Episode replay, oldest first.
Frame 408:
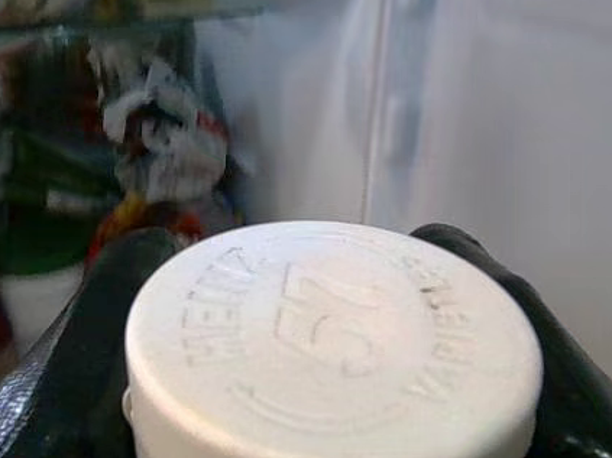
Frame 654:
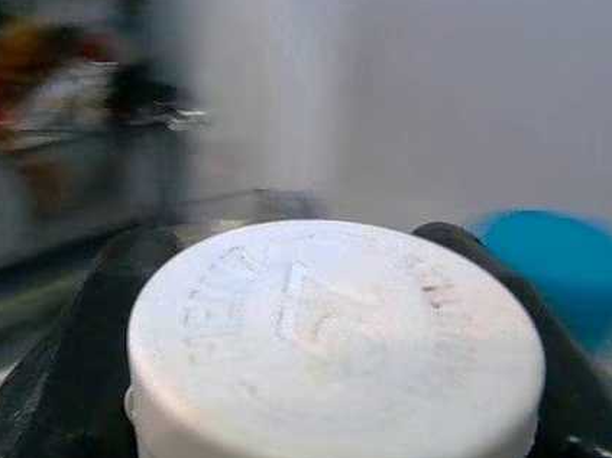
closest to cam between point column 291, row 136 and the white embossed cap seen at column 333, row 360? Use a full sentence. Comparing point column 291, row 136 with the white embossed cap seen at column 333, row 360, the nearer to the camera is the white embossed cap seen at column 333, row 360.
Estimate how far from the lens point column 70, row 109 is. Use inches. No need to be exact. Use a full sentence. Point column 70, row 109 is at a depth of 18 inches.
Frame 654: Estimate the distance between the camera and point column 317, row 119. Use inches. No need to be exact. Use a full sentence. The estimated depth of point column 317, row 119 from the camera is 15 inches.
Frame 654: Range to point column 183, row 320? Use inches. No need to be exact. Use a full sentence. Looking through the camera, point column 183, row 320 is about 2 inches away.
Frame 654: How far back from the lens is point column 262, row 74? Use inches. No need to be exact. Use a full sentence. In camera coordinates, point column 262, row 74 has a depth of 17 inches.
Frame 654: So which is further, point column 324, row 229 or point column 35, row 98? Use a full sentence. Of the pair point column 324, row 229 and point column 35, row 98, the one farther out is point column 35, row 98.
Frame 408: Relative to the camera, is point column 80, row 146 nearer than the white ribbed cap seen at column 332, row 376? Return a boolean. False
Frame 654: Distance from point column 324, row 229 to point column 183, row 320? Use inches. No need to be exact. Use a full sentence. Point column 183, row 320 and point column 324, row 229 are 1 inch apart.
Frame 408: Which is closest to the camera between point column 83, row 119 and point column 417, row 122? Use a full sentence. Between point column 83, row 119 and point column 417, row 122, the one that comes first in depth is point column 417, row 122.
